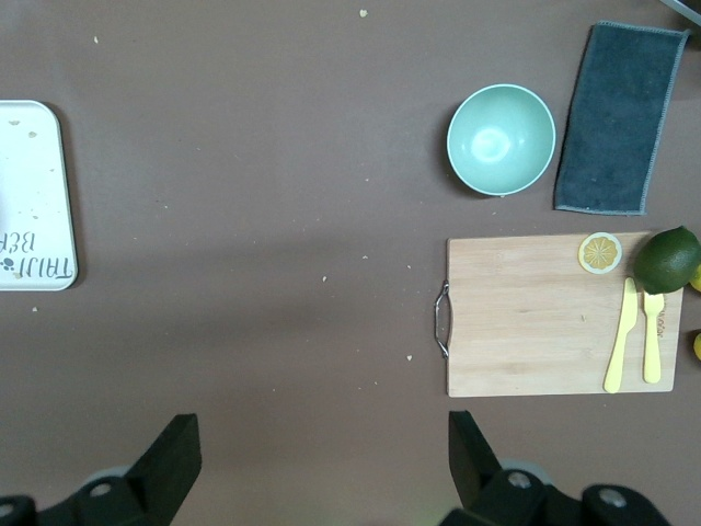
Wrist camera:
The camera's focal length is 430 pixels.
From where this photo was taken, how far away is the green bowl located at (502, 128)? 0.553 m
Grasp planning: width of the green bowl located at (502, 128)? 0.131 m
